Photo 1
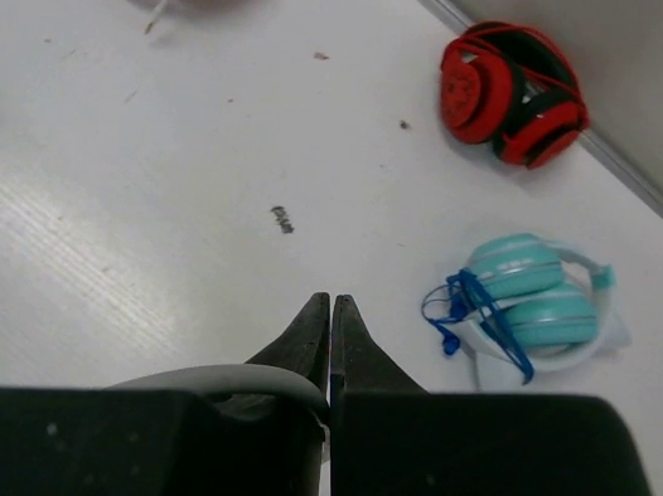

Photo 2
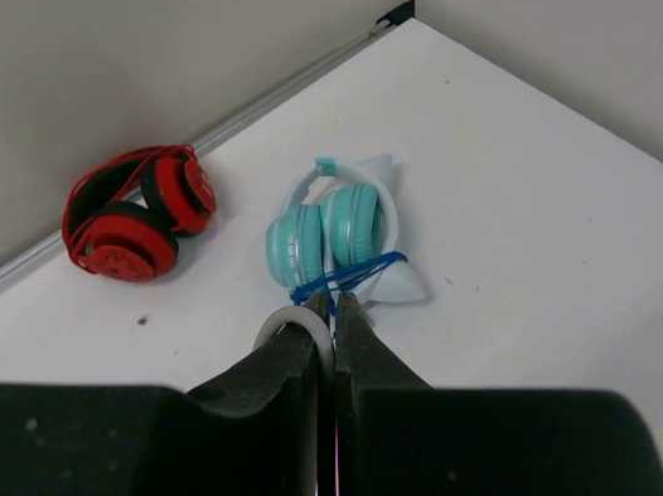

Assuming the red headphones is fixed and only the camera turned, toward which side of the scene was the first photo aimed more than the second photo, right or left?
left
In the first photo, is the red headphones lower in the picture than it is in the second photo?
no
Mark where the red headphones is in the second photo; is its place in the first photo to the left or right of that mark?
right
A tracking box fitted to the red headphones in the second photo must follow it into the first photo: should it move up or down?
up
